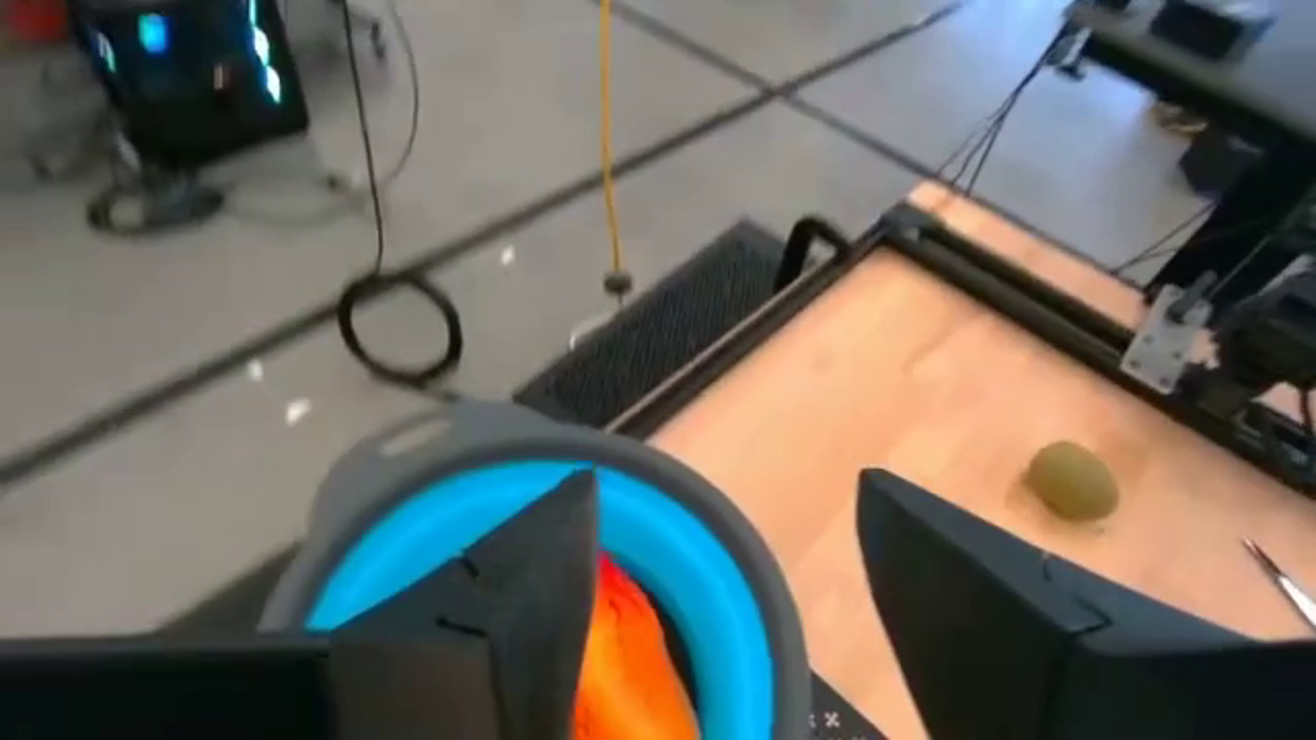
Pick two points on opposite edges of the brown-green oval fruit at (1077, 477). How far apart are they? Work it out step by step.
Physical size ≈ 5.6 cm
Opposite edges: (1049, 506), (1097, 458)
Apparent size = sqrt((1097 - 1049)^2 + (506 - 458)^2) = 68 px
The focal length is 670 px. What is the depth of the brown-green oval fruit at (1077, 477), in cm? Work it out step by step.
Depth = focal length * physical size / apparent size = 670 * 5.6 / 68 = 55.2 cm
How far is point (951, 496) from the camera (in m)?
0.571
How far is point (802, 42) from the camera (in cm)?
316.4
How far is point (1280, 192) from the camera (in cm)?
85.8
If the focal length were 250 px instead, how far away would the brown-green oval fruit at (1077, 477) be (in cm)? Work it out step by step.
Depth = focal length * physical size / apparent size = 250 * 5.6 / 68 = 20.6 cm
